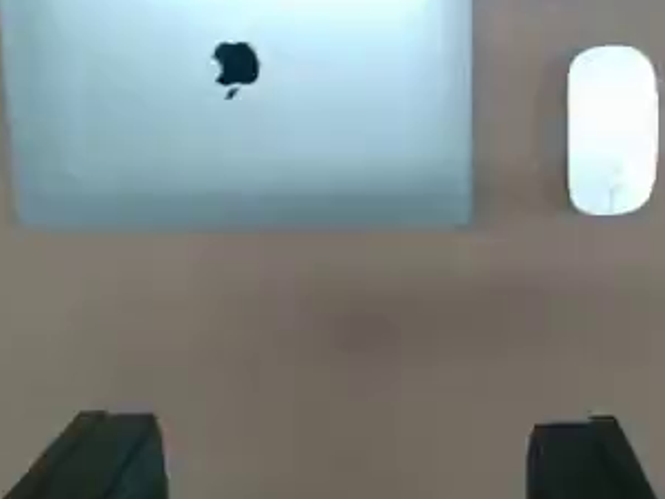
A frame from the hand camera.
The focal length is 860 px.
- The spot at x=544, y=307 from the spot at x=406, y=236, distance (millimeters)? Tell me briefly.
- 108 mm or so.
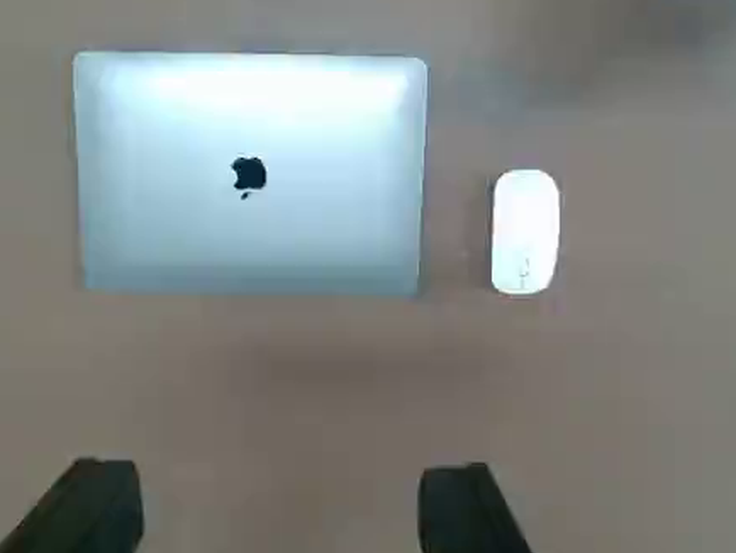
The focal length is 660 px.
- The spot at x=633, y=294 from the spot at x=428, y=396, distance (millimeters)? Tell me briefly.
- 212 mm or so.
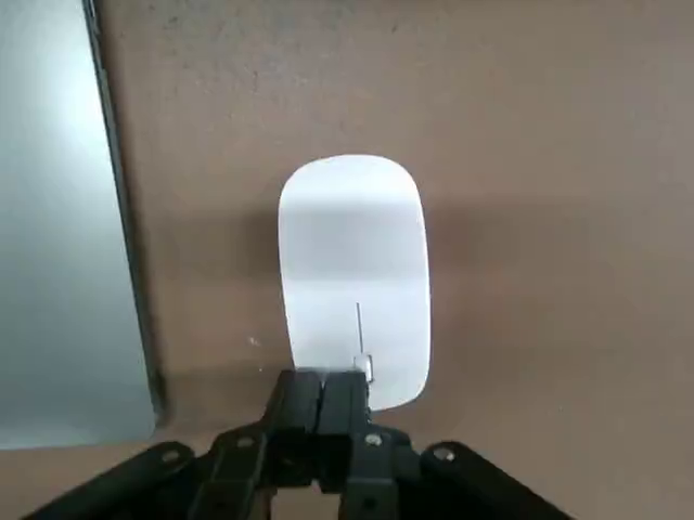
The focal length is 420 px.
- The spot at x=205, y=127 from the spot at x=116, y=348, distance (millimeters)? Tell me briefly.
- 101 mm or so.
